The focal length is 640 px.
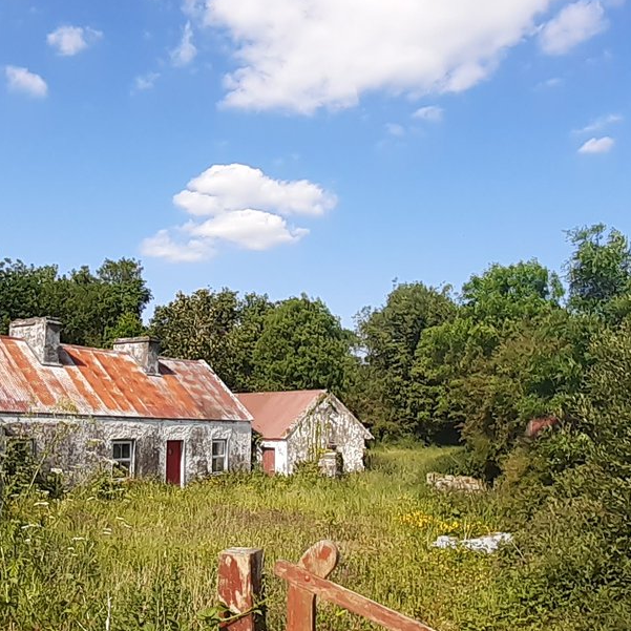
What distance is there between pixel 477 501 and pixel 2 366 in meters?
14.7

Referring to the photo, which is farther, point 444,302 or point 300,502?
point 444,302

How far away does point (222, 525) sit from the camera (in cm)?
1309

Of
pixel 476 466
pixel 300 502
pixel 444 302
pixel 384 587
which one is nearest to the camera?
pixel 384 587

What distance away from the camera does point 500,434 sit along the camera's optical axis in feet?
72.4

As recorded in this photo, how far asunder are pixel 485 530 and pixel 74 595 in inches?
450

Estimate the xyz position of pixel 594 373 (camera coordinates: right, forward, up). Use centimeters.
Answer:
(486, 1119, -107)

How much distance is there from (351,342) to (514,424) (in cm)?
4362

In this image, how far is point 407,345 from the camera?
5638 cm

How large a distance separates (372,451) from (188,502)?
81.9 feet

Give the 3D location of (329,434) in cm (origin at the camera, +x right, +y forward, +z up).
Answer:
(65, 3018, -580)

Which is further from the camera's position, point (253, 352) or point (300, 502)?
point (253, 352)

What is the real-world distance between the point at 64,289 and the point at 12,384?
3457cm

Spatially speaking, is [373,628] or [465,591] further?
[465,591]

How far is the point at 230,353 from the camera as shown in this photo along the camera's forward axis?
4276 centimetres

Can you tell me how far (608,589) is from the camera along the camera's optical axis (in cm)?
784

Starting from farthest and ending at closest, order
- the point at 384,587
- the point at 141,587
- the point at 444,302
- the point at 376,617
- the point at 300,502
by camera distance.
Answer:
the point at 444,302 > the point at 300,502 > the point at 384,587 > the point at 141,587 > the point at 376,617

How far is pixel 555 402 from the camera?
19173 mm

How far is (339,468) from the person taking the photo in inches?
1165

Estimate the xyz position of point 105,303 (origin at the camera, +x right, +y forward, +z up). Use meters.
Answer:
(-16.40, 50.17, 0.62)

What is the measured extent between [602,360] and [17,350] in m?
17.5

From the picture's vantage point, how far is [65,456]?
19384 millimetres

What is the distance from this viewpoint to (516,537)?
11.7m
